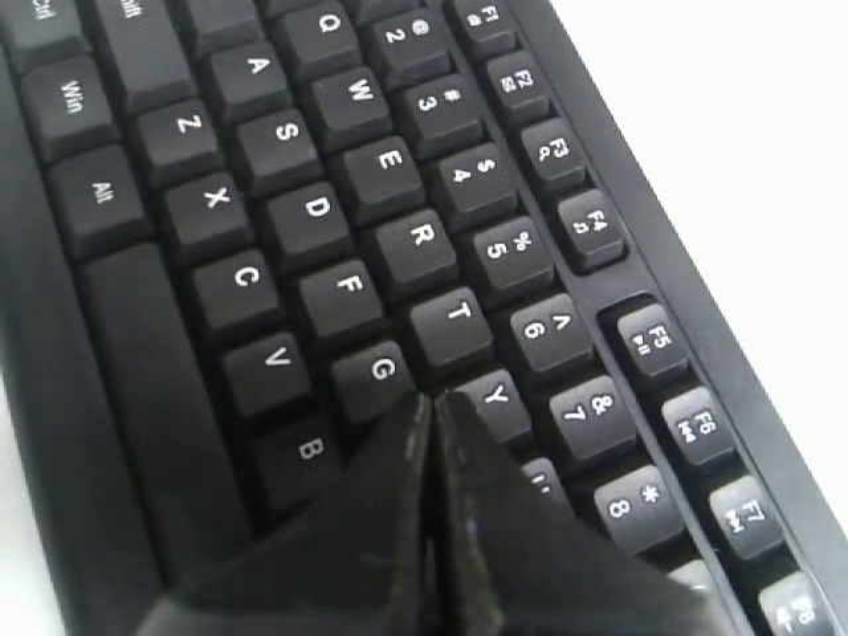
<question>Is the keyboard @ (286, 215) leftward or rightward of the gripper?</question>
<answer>Left</answer>
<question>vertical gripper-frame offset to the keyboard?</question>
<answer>Up 1.6 in</answer>
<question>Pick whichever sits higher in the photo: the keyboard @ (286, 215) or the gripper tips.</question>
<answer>The keyboard @ (286, 215)</answer>
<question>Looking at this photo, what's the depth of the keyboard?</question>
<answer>Approx. 5.5 in</answer>
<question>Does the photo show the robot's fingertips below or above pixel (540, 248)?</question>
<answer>Below</answer>
